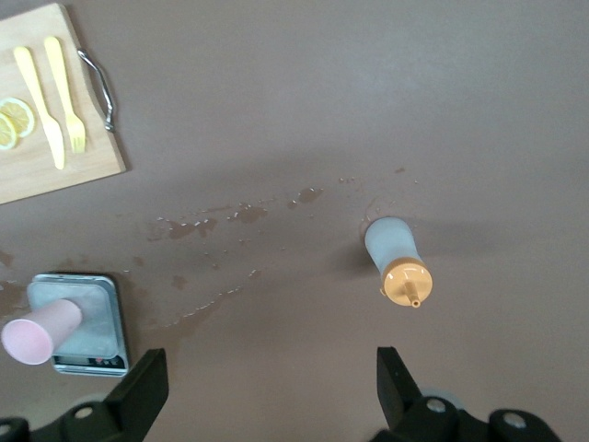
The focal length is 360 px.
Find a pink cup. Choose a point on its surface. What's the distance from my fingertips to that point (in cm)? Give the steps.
Where the fingertips would meet: at (273, 352), depth: about 16.4 cm
Pink cup: at (31, 338), depth: about 51.5 cm
Forward = object depth - fingertip depth = 51.5 - 16.4 = 35.1 cm
Right of the fingertips: about -37.6 cm
Down from the fingertips: about 11.0 cm
Total distance = sqrt(forward^2 + right^2 + down^2) = sqrt(35.1^2 + (-37.6)^2 + 11.0^2) = 52.6 cm
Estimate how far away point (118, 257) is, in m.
0.606
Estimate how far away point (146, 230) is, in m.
0.586
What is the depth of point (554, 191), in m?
0.505
